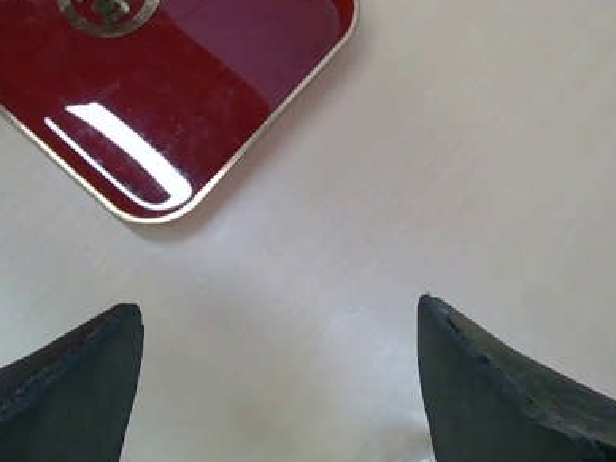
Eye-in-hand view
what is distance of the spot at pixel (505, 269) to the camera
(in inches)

about 12.4 inches

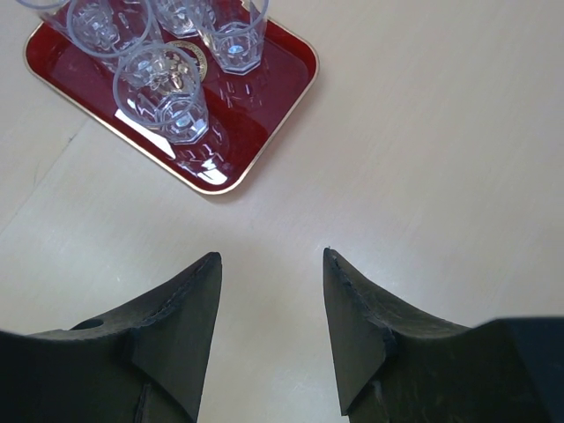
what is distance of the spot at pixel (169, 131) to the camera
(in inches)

about 11.7 inches

